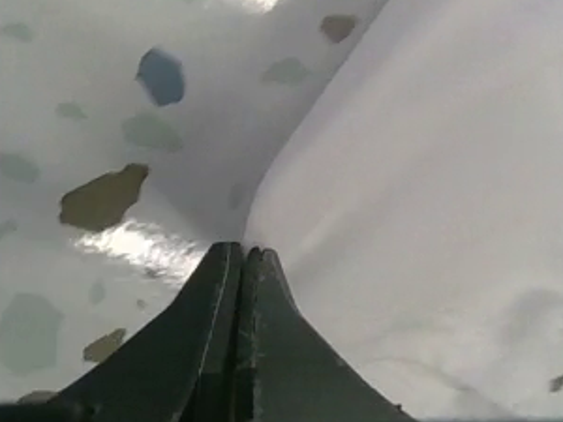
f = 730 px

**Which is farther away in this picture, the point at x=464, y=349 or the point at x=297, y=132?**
The point at x=464, y=349.

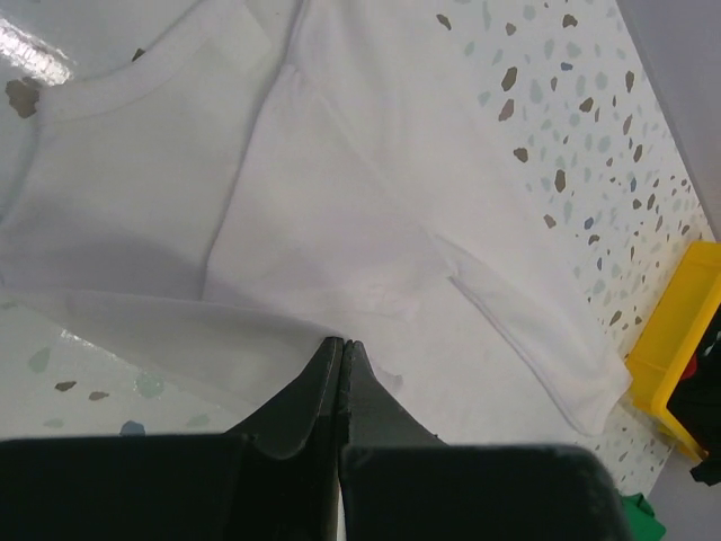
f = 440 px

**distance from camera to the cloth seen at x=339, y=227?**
0.286 meters.

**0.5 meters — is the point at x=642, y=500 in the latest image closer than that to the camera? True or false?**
False.

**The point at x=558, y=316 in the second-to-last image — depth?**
0.261 meters.

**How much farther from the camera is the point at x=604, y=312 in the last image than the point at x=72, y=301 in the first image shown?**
0.294 meters.

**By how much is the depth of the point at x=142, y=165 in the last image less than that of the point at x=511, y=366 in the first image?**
0.048 meters.

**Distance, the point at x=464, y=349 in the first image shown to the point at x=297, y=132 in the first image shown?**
0.100 meters.

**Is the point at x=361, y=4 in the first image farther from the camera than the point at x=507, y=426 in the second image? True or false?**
False.

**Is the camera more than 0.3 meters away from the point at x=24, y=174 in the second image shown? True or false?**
False.

